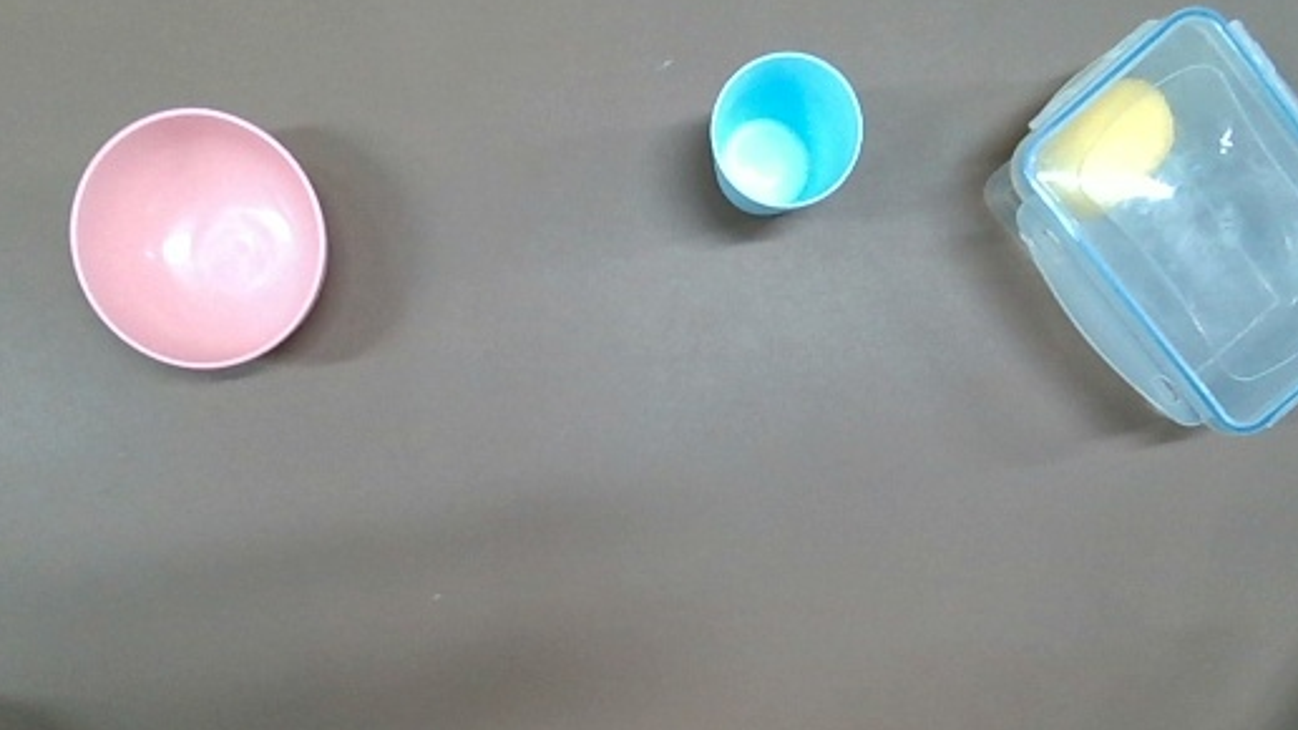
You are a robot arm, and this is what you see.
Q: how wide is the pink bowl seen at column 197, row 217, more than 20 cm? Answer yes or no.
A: No.
